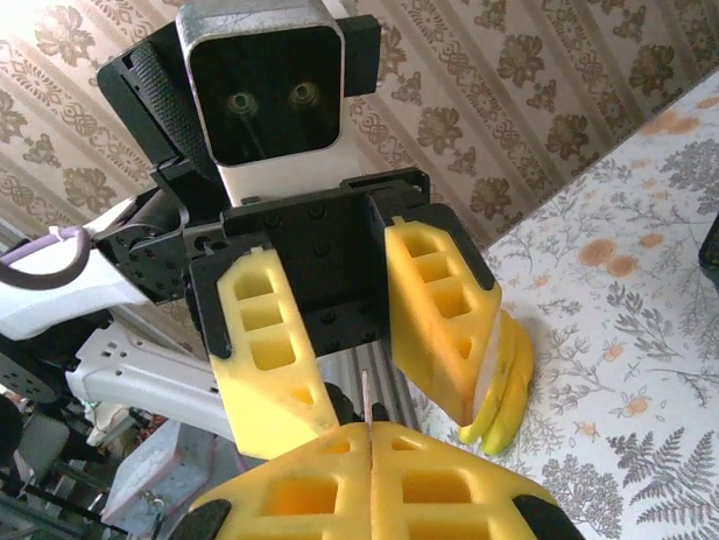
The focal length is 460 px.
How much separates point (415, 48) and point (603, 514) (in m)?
0.557

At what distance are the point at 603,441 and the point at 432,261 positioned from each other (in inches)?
12.34

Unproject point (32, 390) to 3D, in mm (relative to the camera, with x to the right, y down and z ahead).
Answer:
(-290, 106, 402)

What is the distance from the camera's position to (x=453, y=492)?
0.235 ft

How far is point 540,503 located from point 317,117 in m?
0.127

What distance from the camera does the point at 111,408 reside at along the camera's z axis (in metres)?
1.227

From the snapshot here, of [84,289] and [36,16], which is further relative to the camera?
[36,16]

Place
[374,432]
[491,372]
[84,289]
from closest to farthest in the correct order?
[374,432] < [491,372] < [84,289]

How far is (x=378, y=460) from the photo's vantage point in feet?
0.241

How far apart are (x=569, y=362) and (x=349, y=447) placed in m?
0.412

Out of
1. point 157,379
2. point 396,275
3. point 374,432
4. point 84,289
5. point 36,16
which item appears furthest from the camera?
point 36,16

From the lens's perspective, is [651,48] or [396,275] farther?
[651,48]

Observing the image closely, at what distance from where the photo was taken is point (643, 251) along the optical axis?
46.0 cm

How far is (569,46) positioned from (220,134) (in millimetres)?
641

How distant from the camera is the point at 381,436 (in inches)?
3.23

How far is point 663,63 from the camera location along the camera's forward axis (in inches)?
25.22

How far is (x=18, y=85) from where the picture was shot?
0.576m

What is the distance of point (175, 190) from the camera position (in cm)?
23.8

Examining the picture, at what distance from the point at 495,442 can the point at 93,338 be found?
0.383 metres

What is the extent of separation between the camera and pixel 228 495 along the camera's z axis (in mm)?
65

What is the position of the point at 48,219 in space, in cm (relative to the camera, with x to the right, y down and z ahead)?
(-44.8, -7.2, 65.4)

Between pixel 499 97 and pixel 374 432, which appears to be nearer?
pixel 374 432

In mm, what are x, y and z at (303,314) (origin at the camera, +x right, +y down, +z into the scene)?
(-22, 17, 177)
